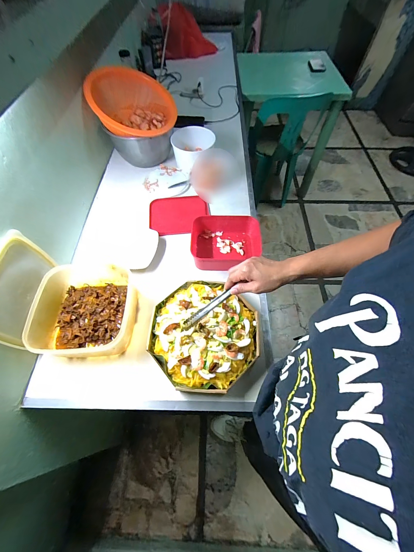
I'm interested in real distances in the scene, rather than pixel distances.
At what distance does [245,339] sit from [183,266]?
31.4 centimetres

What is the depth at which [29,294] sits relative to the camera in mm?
514

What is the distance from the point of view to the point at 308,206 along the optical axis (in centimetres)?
171.0

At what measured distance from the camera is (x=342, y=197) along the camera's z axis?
177.1 cm

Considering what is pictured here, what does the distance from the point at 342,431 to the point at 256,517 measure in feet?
3.727

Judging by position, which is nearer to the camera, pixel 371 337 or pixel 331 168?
pixel 371 337

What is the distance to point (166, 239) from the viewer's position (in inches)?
28.76

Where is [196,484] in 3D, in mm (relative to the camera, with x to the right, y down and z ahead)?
(-45, 893, 976)

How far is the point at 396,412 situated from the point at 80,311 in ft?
2.045

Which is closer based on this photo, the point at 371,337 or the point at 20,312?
the point at 371,337

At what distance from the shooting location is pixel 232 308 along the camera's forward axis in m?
0.549

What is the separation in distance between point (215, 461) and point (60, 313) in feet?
3.087

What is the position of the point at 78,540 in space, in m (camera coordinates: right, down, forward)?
(-0.494, 1.018, 0.877)

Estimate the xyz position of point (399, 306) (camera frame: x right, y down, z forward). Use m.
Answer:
(0.158, 0.025, 0.188)

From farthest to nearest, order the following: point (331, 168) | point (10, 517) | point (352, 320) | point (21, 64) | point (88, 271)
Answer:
point (331, 168) → point (10, 517) → point (88, 271) → point (21, 64) → point (352, 320)

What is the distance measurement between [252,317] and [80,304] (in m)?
0.444

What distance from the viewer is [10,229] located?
47.4 centimetres

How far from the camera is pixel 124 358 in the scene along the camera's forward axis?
0.547m

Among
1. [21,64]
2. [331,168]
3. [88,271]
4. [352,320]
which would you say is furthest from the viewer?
[331,168]

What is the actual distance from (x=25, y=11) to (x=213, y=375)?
2.334 ft

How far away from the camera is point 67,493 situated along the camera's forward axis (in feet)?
3.138

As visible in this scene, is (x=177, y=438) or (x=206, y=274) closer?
(x=206, y=274)

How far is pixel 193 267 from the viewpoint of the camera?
0.734 metres
